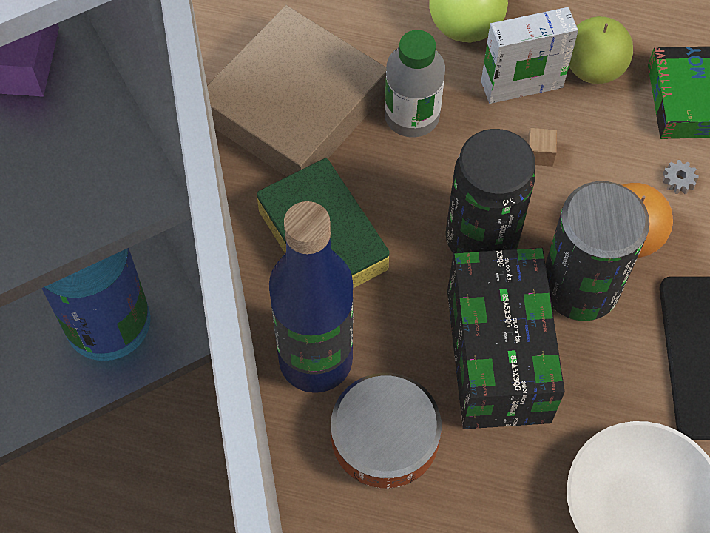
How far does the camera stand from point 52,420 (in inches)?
38.82

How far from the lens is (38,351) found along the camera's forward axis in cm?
101.2

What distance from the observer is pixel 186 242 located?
0.943 metres

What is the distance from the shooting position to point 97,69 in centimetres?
85.5

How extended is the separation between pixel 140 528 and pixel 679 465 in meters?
0.416

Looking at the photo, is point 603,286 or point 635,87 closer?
point 603,286

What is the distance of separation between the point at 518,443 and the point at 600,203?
0.199 meters

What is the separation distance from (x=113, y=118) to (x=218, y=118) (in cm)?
26.9

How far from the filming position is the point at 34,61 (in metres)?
0.819

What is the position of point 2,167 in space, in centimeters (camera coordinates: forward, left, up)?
(82.0, 22.8, 6.4)

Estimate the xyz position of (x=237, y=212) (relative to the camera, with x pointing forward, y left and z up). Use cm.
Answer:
(108.7, 10.1, 4.6)

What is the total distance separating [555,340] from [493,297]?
0.058m

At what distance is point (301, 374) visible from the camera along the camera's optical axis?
0.983 meters

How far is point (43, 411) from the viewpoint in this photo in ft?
3.246

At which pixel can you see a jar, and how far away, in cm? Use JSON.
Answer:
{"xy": [490, 192], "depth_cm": 95.2}

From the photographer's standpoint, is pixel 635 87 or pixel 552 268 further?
pixel 635 87

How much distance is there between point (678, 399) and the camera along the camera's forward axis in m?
1.003

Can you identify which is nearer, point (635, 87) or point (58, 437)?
point (58, 437)
